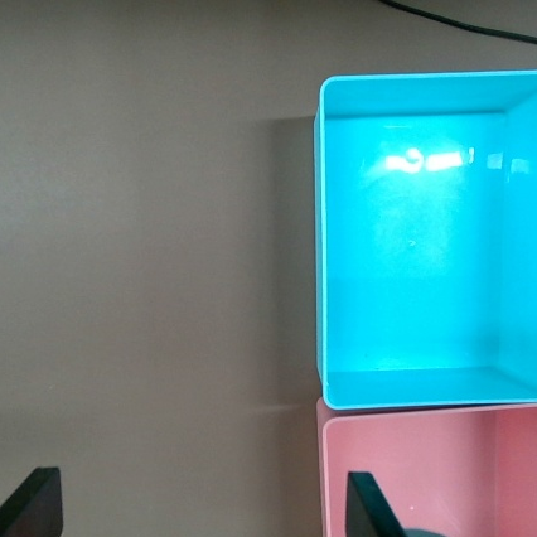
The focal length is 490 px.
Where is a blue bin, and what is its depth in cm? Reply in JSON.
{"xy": [445, 169], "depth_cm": 55.7}
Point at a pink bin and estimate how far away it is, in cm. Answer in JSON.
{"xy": [465, 473], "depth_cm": 60.1}
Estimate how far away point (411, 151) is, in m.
0.555
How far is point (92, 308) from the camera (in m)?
0.574
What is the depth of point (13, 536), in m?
0.118
